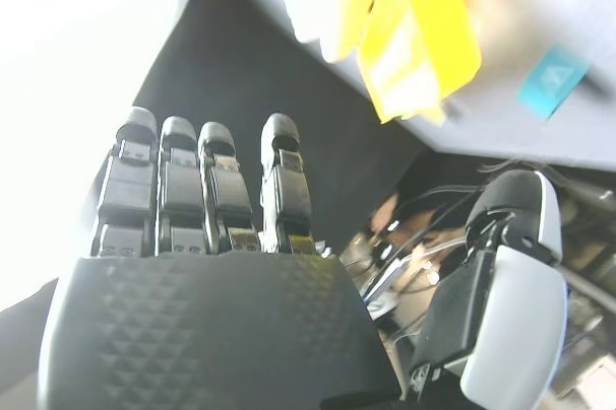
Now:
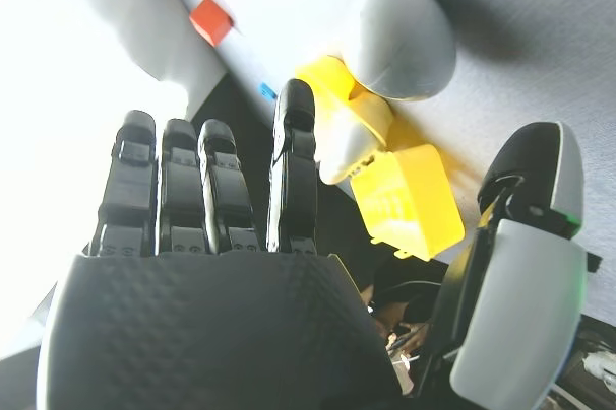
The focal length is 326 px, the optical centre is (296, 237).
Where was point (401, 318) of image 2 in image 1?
[426, 228]
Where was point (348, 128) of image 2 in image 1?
out of view
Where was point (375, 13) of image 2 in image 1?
out of view
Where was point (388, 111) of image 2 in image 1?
out of view
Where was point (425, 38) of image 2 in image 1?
out of view
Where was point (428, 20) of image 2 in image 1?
out of view
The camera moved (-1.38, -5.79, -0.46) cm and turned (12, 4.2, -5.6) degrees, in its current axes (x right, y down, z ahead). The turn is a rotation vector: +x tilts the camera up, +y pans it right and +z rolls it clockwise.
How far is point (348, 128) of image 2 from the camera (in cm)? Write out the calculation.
Same point in image 1: out of view, so can't triangulate
Estimated depth: about 25.0 cm
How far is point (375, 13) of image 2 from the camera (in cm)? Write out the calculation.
Same point in image 1: out of view, so can't triangulate
Estimated depth: about 12.0 cm
